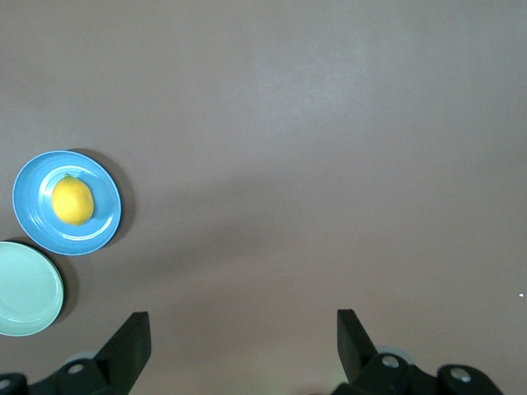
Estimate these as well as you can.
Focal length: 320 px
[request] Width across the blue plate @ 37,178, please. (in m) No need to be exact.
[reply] About 0.20 m
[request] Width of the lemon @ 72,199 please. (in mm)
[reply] About 77 mm
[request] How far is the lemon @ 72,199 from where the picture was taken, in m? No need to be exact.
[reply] About 0.54 m
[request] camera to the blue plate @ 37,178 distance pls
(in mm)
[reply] About 584 mm
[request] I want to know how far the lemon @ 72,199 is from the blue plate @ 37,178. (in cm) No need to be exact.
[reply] About 11 cm
